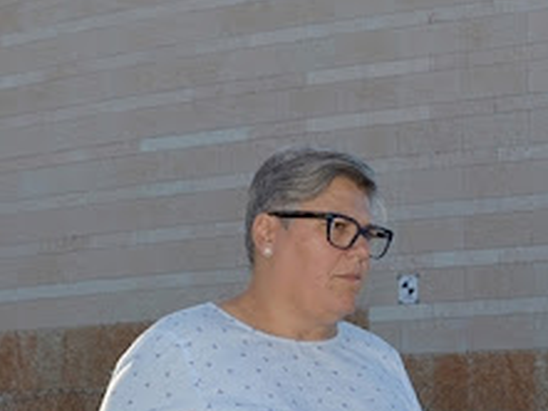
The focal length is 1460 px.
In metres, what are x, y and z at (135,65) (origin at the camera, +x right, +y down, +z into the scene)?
(-2.04, -2.07, 22.21)

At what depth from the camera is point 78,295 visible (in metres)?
21.8

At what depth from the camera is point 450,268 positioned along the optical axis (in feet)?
62.2

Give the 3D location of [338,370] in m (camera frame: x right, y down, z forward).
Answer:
(0.12, 0.31, 2.74)

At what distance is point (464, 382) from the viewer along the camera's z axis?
1860cm

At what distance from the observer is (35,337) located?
21985 mm

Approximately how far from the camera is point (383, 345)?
297 cm

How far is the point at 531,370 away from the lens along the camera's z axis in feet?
60.0

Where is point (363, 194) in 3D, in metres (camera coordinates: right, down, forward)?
(0.17, -0.02, 2.79)

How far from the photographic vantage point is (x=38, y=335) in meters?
22.0

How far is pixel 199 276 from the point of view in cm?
2088

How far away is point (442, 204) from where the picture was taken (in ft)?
62.9

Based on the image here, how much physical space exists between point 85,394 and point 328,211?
18.5 m
